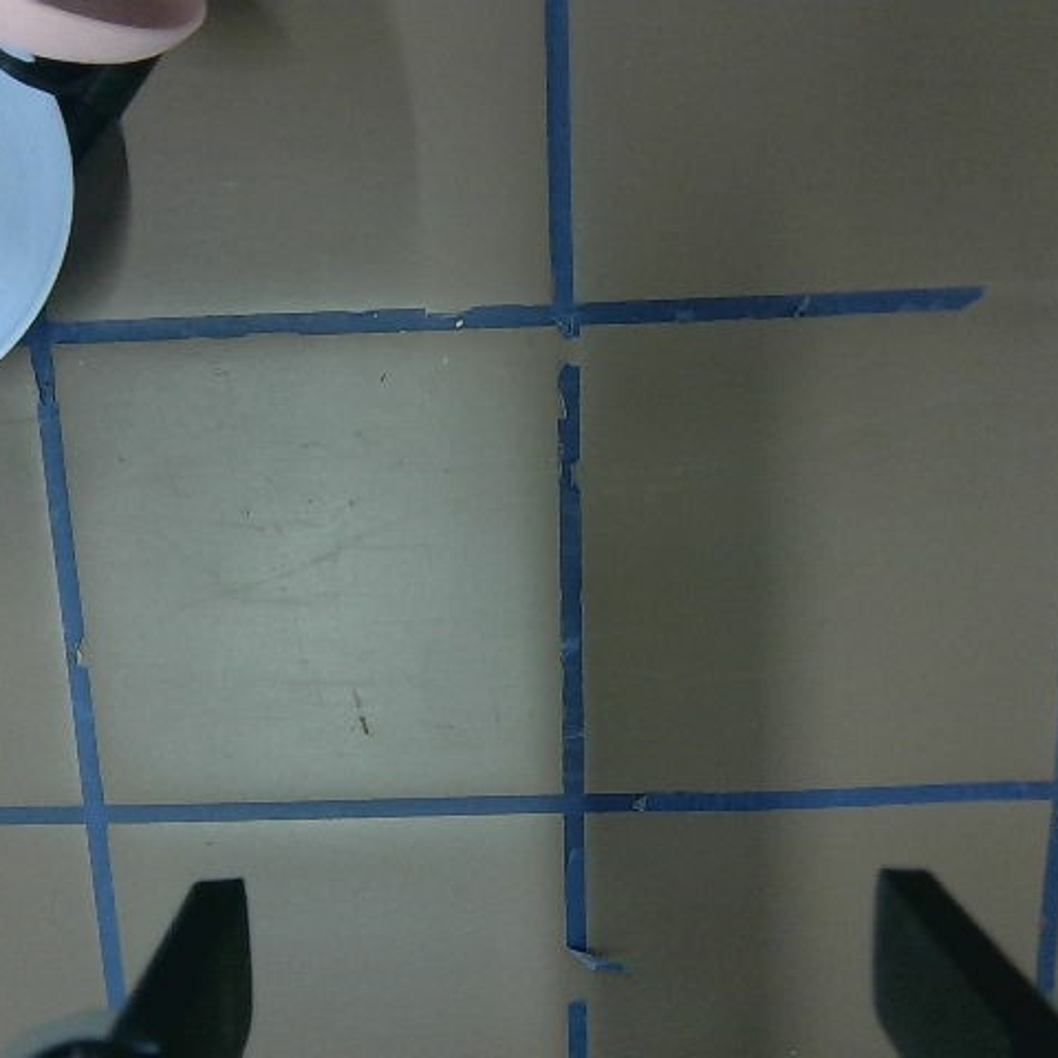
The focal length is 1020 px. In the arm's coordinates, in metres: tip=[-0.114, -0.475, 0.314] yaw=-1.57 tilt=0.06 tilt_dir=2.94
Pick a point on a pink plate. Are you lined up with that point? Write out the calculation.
Pink plate: pixel (67, 38)
Where the gripper would land: (512, 535)
Gap right in the picture ≈ -0.140 m
Gap up in the picture ≈ 0.185 m
Picture right, in the arm's axes = (cos(yaw), sin(yaw)) = (cos(-1.57), sin(-1.57)) = (0.001, -1.000)
Picture up, in the arm's axes = (-sin(yaw), cos(yaw)) = (1.000, 0.001)
Move = gap right × picture right + gap up × picture up = -0.140 × (0.001, -1.000) + 0.185 × (1.000, 0.001) = (0.185, 0.140) m
Goal = tip + move = (-0.114, -0.475) + (0.185, 0.140) = (0.071, -0.335) m
Length of the move = √(0.185² + 0.140²) = 0.232 m
Lined up (within 0.02 m)? 0.232 ≥ 0.02, so no
